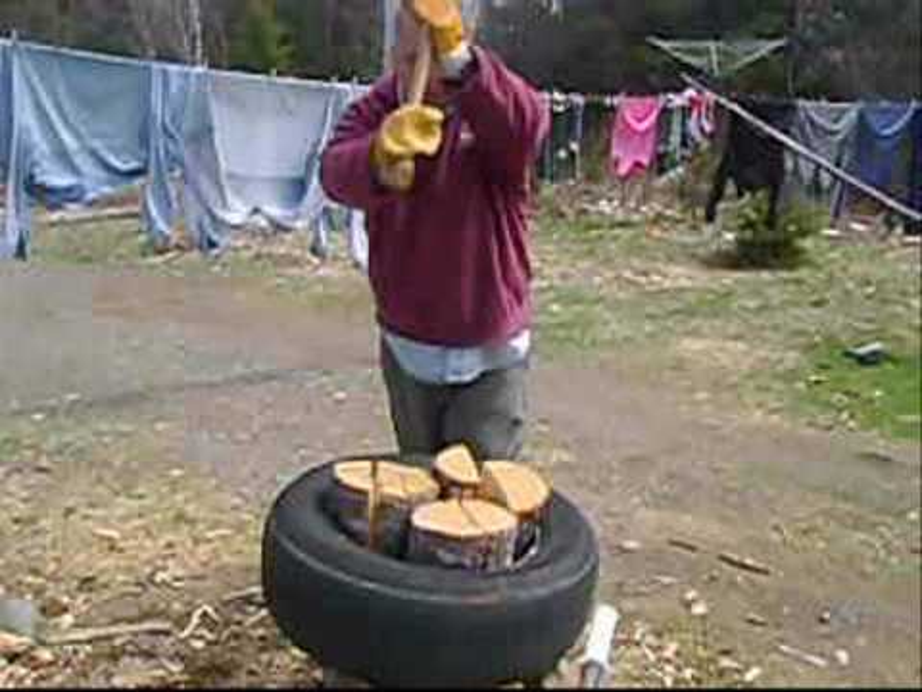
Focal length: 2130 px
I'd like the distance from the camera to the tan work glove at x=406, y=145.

~399.7 cm

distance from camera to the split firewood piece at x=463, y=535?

~431.7 cm

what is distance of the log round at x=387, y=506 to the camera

~443.5 cm

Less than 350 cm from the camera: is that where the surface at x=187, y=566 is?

No

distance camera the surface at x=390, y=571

~426.4 cm

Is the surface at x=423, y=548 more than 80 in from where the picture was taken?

Yes

